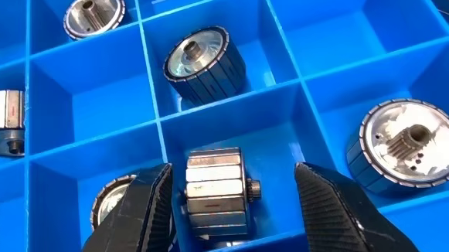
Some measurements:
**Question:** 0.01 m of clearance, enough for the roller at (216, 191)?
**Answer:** No.

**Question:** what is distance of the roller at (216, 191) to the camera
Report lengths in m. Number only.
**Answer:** 0.106

